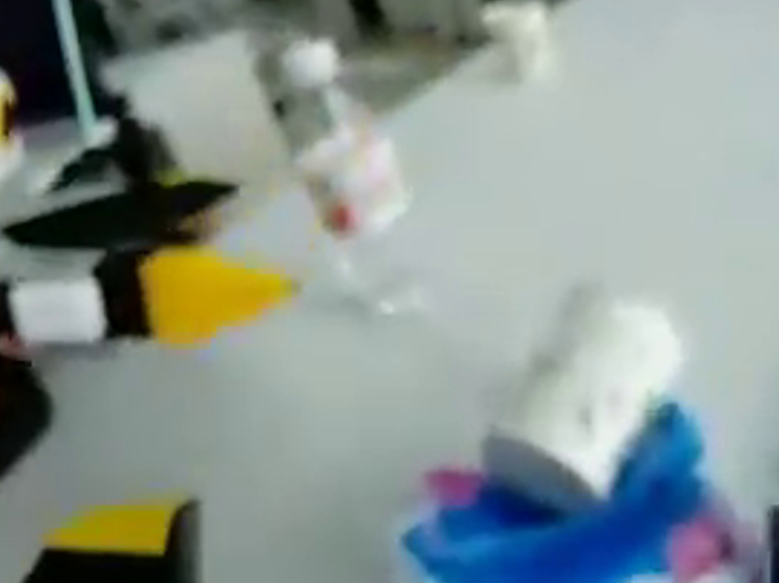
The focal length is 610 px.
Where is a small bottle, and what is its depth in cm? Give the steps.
Location: (347, 168)
Edge pixels: (309, 192), (394, 156)
Span in the image = √((394 - 309)² + (192 - 156)²) = 92 px
Physical span ≈ 5.4 cm
Depth = focal length · physical span / span in the image = 610 · 5.4 / 92 = 35.8 cm
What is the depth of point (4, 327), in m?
0.175
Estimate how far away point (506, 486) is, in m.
0.247
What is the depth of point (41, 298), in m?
0.170
